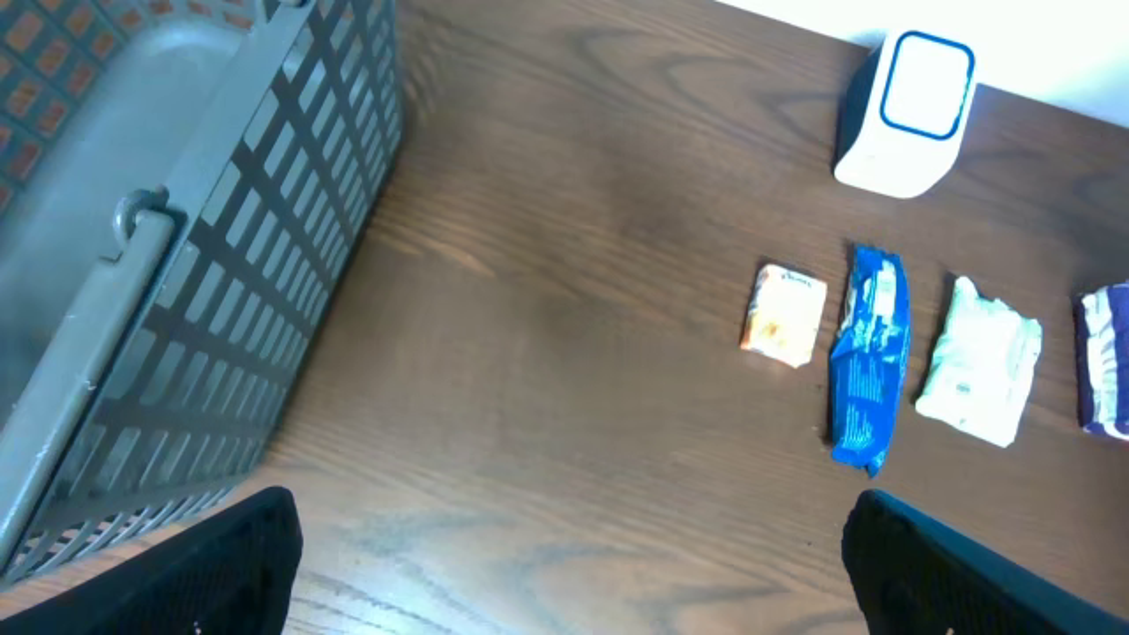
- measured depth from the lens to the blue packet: 47 cm
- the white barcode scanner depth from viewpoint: 48 cm
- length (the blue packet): 18 cm
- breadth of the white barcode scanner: 11 cm
